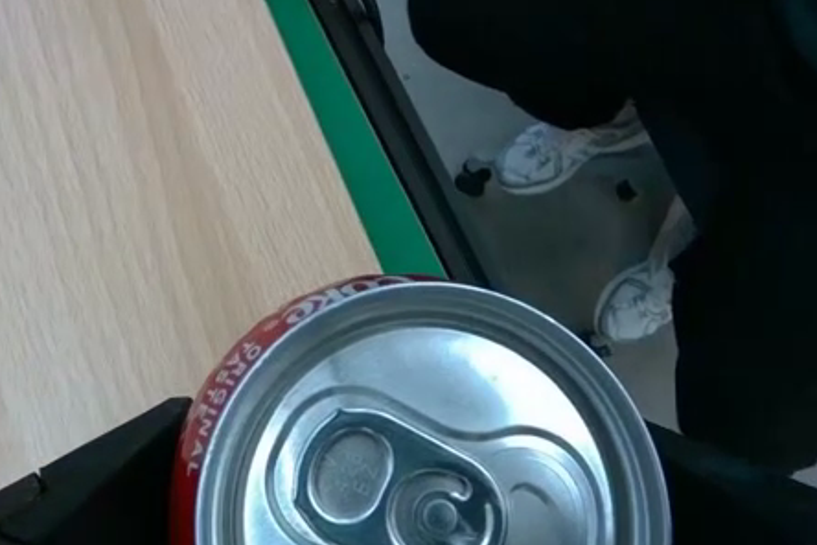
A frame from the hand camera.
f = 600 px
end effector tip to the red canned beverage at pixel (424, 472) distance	3 cm
